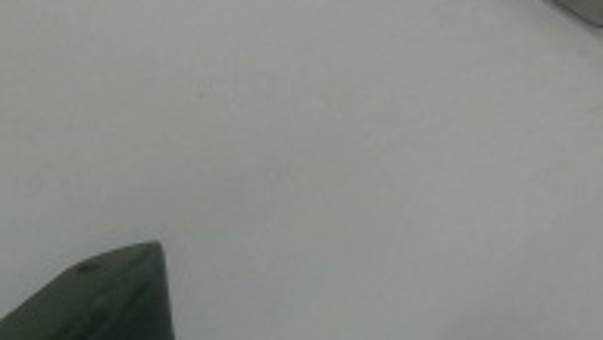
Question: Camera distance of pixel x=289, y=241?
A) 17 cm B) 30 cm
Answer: A

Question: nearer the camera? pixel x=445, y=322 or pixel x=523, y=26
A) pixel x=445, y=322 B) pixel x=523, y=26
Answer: A

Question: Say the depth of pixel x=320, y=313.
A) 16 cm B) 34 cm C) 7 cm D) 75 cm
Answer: A

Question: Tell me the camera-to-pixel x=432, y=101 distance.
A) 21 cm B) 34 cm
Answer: A

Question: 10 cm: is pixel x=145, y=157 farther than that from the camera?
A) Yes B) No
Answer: A

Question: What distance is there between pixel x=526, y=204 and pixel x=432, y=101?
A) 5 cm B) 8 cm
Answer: A

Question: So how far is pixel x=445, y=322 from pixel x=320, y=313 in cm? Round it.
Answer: 3 cm

